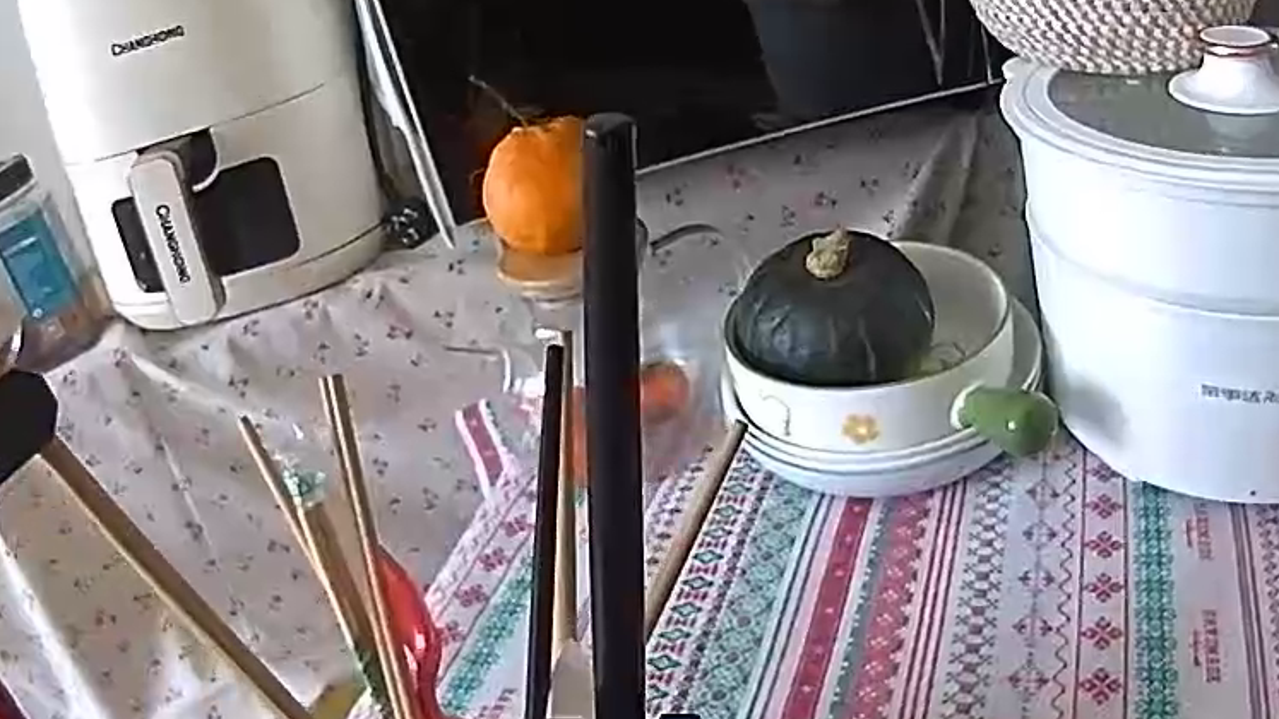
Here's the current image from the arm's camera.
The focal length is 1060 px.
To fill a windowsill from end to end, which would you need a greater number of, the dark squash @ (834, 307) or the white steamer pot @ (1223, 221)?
the dark squash
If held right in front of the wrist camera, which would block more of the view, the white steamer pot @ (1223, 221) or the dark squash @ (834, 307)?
the white steamer pot
